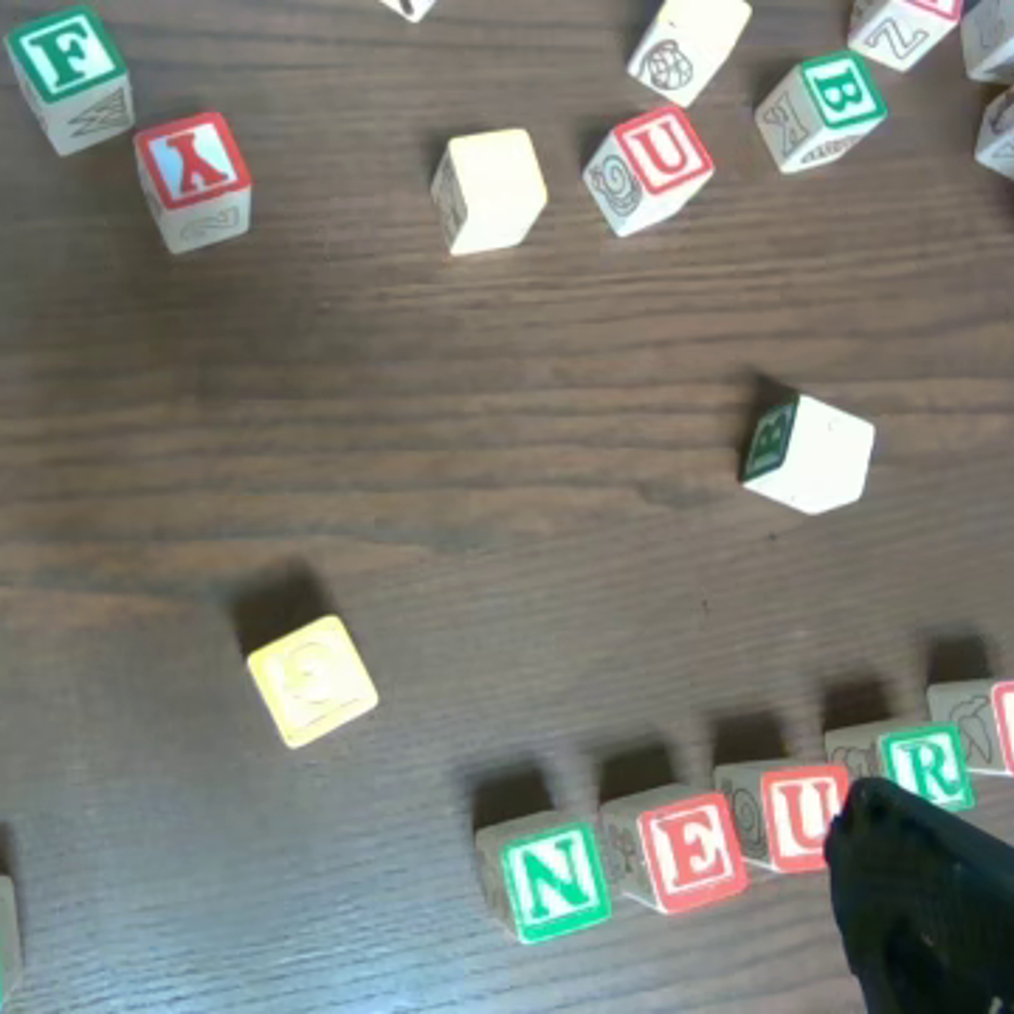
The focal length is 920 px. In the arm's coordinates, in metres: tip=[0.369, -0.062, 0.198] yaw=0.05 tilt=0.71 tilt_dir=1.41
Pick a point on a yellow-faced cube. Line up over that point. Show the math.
Yellow-faced cube: at (314, 685)
Where the gripper would land: (261, 763)
Gap right in the image: about 0.013 m
Gap up in the image: about 0.023 m
Image right, in the arm's axes = (cos(yaw), sin(yaw)) = (cos(0.05), sin(0.05)) = (0.999, 0.050)
Image up, in the arm's axes = (-sin(yaw), cos(yaw)) = (-0.050, 0.999)
Move = gap right * image right + gap up * image up = 0.013 * (0.999, 0.050) + 0.023 * (-0.050, 0.999) = (0.012, 0.024) m
Target = tip + move = (0.369, -0.062) + (0.012, 0.024) = (0.381, -0.038) m
Distance to move = sqrt(0.012^2 + 0.024^2) = 0.027 m
Lined up before the move (within 0.02 m)? 0.027 >= 0.02, so no
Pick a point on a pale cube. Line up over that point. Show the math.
Pale cube: at (815, 440)
Where the gripper would land: (261, 763)
Gap right in the image: about 0.184 m
Gap up in the image: about 0.108 m
Image right, in the arm's axes = (cos(yaw), sin(yaw)) = (cos(0.05), sin(0.05)) = (0.999, 0.050)
Image up, in the arm's axes = (-sin(yaw), cos(yaw)) = (-0.050, 0.999)
Move = gap right * image right + gap up * image up = 0.184 * (0.999, 0.050) + 0.108 * (-0.050, 0.999) = (0.178, 0.117) m
Target = tip + move = (0.369, -0.062) + (0.178, 0.117) = (0.547, 0.055) m
Distance to move = sqrt(0.178^2 + 0.117^2) = 0.213 m
Lined up before the move (within 0.02 m)? 0.213 >= 0.02, so no
